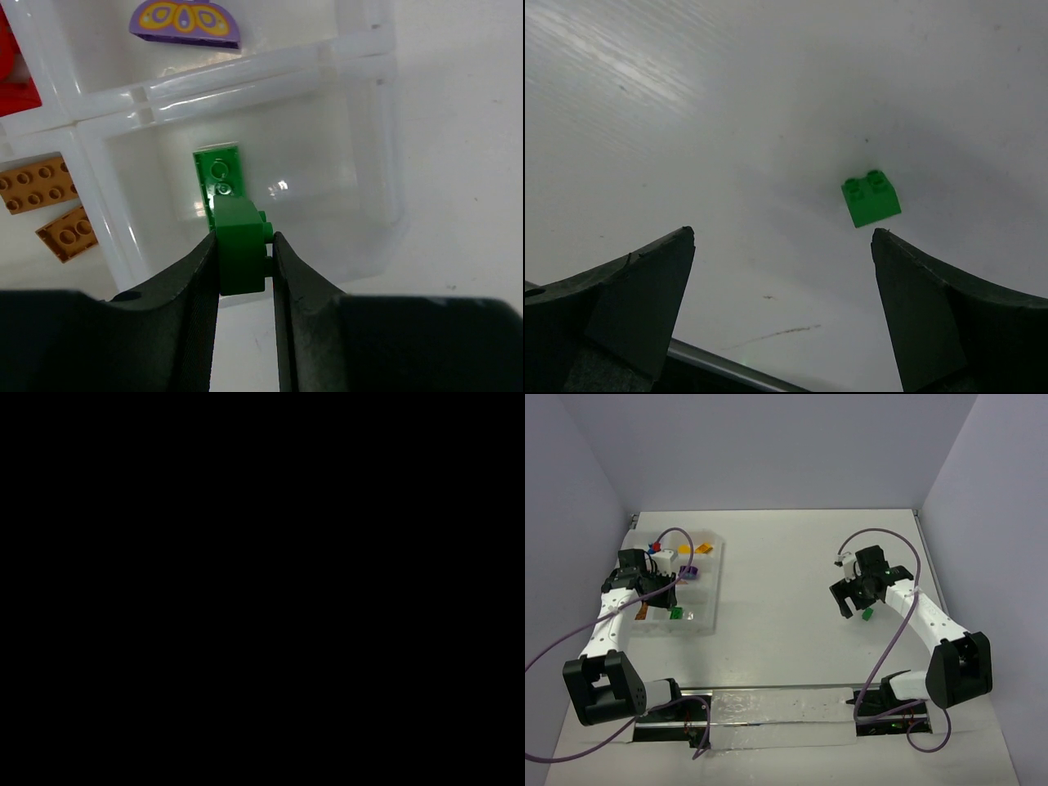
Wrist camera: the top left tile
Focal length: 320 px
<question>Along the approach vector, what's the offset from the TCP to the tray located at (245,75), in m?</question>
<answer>about 0.058m</answer>
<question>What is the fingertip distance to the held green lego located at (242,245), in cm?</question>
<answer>about 1.6cm</answer>
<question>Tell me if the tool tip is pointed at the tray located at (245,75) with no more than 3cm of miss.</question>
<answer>no</answer>
